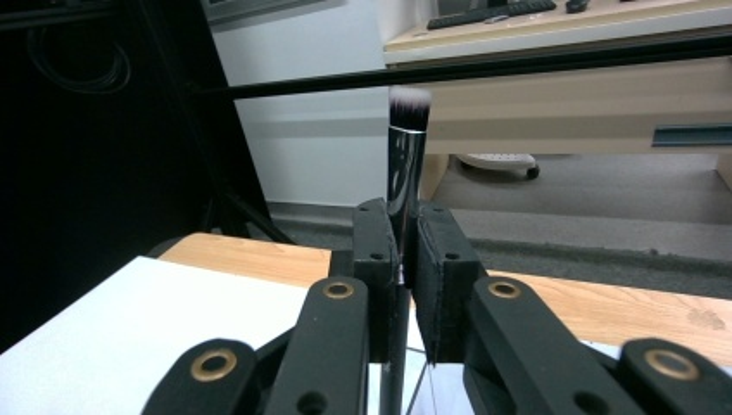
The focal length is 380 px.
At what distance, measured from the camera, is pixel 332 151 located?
5.219 feet

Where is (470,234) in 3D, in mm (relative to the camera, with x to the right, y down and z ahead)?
(417, 105, 1484)

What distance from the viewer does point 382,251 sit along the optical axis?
3.22 inches

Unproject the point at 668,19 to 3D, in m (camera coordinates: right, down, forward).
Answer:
(0.763, -0.471, 0.937)

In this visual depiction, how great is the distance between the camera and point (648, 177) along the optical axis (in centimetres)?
159.4

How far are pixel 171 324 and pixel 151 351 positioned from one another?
3.8cm

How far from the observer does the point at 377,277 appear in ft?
0.261

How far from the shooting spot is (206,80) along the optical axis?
4.541 feet

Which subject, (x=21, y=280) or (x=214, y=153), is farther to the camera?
(x=214, y=153)

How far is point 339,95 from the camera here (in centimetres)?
144.8

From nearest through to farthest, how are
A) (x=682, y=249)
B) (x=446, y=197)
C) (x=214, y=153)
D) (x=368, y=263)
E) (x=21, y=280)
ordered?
(x=368, y=263) < (x=21, y=280) < (x=682, y=249) < (x=214, y=153) < (x=446, y=197)

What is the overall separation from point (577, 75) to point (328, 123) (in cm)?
88.8

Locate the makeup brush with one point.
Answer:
(406, 156)

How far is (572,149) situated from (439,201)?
2.062ft

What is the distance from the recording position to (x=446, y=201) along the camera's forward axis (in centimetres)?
173.0

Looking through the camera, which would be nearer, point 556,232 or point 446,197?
point 556,232

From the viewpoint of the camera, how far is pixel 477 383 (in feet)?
0.233

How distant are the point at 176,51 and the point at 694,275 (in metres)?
1.836
